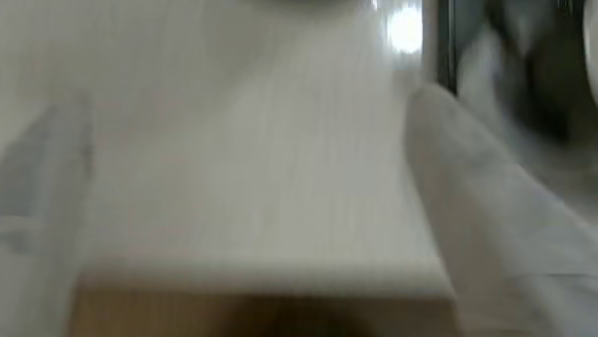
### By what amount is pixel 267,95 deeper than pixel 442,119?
22.6 cm.

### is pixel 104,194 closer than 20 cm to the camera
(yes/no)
No.

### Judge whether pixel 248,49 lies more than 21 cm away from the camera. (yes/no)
Yes.

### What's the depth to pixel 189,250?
34.3 cm.

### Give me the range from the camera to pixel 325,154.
36.6 cm.

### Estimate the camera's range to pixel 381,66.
38.0 cm.

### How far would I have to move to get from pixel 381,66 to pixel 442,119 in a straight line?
24.8 cm.

